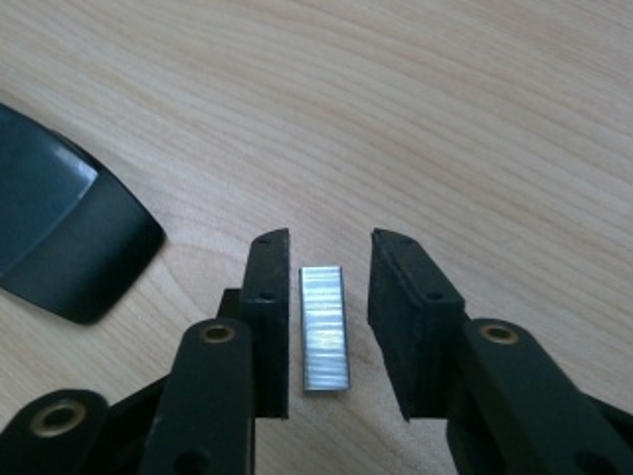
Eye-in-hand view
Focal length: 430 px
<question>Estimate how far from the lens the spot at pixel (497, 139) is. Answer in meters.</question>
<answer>0.160</answer>
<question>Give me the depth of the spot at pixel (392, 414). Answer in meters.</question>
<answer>0.123</answer>
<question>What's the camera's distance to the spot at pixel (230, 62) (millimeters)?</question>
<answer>170</answer>
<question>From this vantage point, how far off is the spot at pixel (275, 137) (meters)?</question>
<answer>0.157</answer>
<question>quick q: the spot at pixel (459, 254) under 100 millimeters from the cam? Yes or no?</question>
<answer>No.</answer>
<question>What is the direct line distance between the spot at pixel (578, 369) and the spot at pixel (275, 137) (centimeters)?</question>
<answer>12.2</answer>
